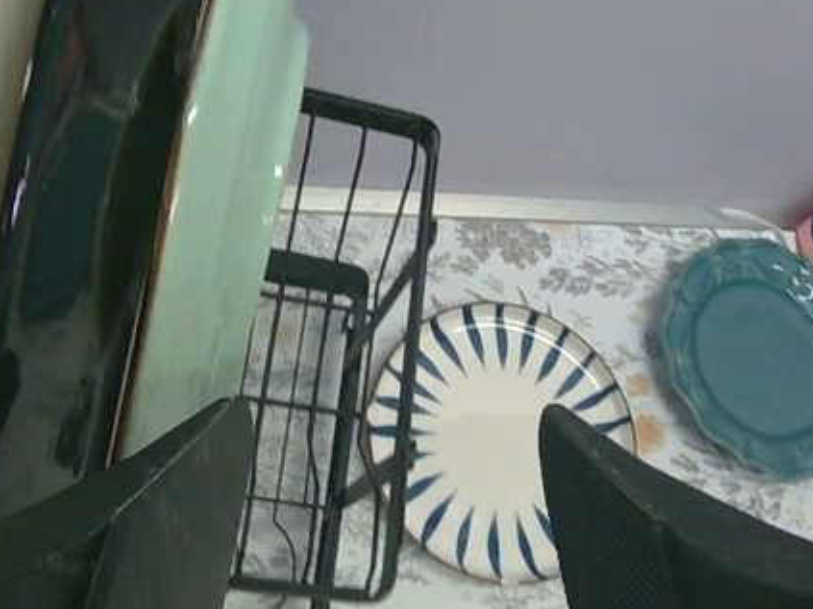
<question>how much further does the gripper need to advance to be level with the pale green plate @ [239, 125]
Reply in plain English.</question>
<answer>The pale green plate @ [239, 125]: 5.9 cm.</answer>
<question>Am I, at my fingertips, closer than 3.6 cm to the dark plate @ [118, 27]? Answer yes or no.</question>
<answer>no</answer>
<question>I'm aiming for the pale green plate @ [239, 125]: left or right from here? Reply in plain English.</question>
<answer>Should be left.</answer>
